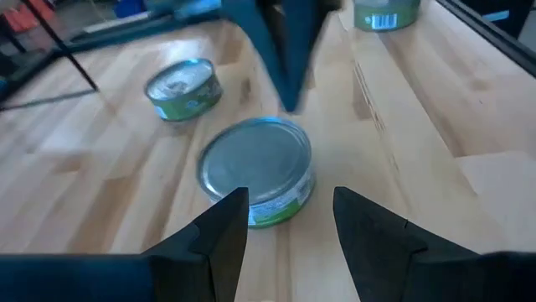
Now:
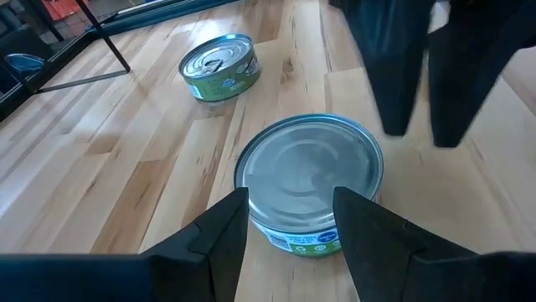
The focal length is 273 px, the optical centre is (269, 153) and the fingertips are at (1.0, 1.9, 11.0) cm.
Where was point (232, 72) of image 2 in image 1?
[195, 94]
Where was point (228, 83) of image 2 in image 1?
[191, 104]
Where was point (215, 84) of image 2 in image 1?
[179, 105]
